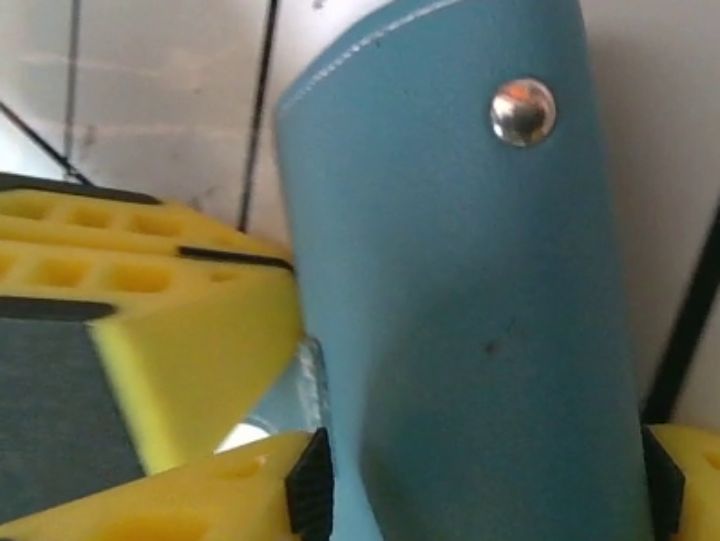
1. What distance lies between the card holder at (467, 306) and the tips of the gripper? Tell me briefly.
Measured from the fingertips, the card holder at (467, 306) is 3 cm away.
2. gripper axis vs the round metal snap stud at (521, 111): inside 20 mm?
No.
